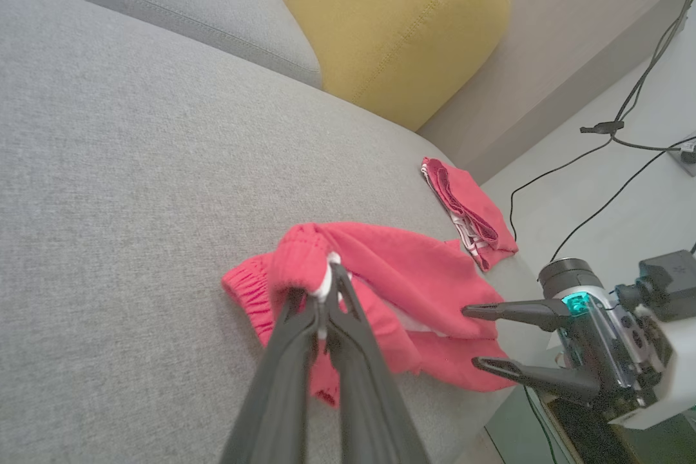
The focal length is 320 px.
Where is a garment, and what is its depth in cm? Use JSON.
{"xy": [478, 221], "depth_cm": 43.9}
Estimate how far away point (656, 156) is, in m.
0.747
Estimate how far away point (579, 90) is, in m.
0.739
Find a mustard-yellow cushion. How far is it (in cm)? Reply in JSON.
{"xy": [401, 49], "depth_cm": 62.5}
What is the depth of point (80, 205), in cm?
16.0
